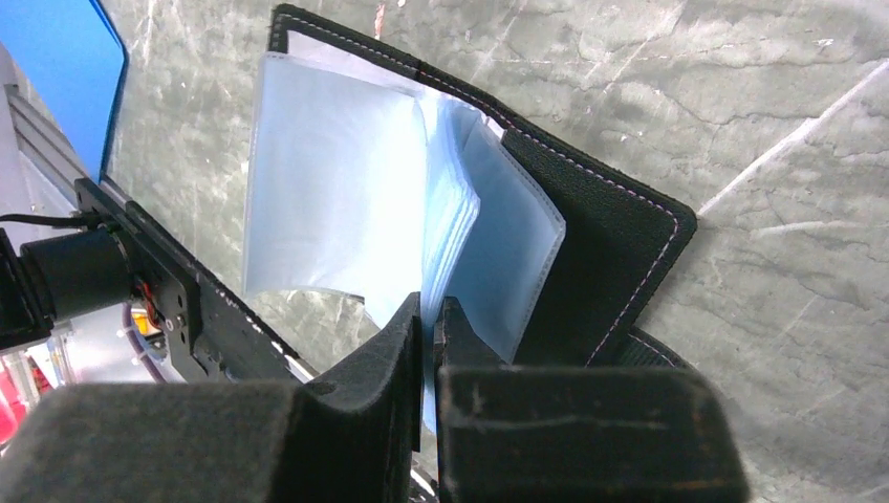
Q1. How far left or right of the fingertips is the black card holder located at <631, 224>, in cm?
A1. 5.5cm to the right.

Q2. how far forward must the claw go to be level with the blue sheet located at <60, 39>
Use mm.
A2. 254mm.

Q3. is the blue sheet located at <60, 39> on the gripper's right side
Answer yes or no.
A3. No.

